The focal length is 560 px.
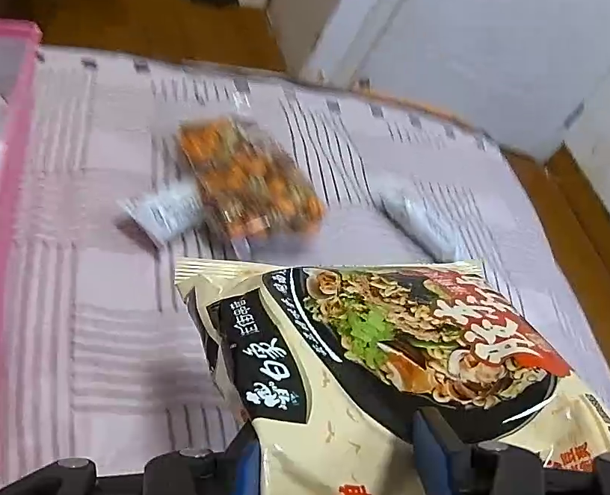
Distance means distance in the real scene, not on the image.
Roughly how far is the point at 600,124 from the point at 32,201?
5.957 feet

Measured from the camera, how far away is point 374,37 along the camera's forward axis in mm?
1411

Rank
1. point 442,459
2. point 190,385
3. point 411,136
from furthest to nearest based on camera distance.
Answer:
1. point 411,136
2. point 190,385
3. point 442,459

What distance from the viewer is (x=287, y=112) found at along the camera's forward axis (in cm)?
57.4

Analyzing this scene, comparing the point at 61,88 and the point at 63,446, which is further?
the point at 61,88

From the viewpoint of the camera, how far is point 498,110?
1.68 m

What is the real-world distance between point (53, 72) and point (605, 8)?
155.8 centimetres

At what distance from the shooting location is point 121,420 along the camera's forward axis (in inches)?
11.79

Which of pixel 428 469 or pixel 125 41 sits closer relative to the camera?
pixel 428 469

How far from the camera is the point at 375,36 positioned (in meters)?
1.41

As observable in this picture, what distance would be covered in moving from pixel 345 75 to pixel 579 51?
0.75 m

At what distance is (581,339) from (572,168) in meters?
1.47

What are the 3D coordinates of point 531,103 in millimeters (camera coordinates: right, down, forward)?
(727, -482, 1673)

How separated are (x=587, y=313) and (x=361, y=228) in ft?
3.95

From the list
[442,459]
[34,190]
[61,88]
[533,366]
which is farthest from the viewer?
[61,88]

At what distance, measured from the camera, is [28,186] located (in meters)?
0.38

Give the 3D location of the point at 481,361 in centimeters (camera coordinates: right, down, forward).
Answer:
(5.5, 3.5, 16.5)

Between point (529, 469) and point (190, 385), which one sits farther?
point (190, 385)

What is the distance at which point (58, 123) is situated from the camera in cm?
43.8

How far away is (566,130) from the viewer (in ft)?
5.90

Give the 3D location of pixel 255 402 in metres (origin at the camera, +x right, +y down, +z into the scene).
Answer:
(-0.014, 0.042, 0.149)

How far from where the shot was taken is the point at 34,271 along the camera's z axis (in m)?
0.34

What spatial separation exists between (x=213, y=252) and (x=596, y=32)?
1580 millimetres
